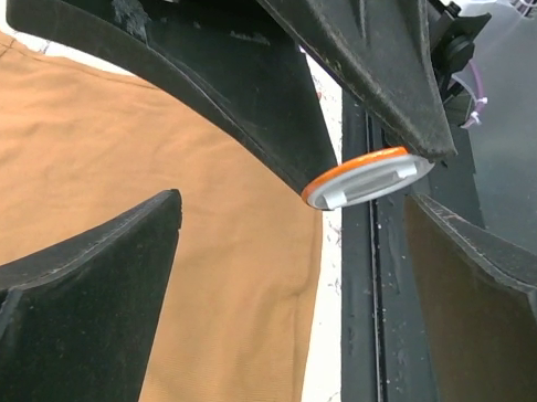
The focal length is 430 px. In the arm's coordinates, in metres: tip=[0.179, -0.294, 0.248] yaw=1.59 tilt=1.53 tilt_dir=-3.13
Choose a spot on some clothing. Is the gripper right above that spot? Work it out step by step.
Clothing: at (64, 141)
Going straight down, the gripper lands at: (290, 201)
Error right in the image ~ -0.166 m
Error up in the image ~ 0.161 m
Image right, in the arm's axes = (cos(yaw), sin(yaw)) = (cos(1.59), sin(1.59)) = (-0.019, 1.000)
Image up, in the arm's axes = (-sin(yaw), cos(yaw)) = (-1.000, -0.019)
Move = error right * image right + error up * image up = -0.166 * (-0.019, 1.000) + 0.161 * (-1.000, -0.019) = (-0.158, -0.169) m
Target = tip + move = (0.179, -0.294) + (-0.158, -0.169) = (0.021, -0.463) m
Length of the move = sqrt((-0.158)**2 + (-0.169)**2) = 0.231 m
Lined up (within 0.02 m)? 0.231 >= 0.02, so no
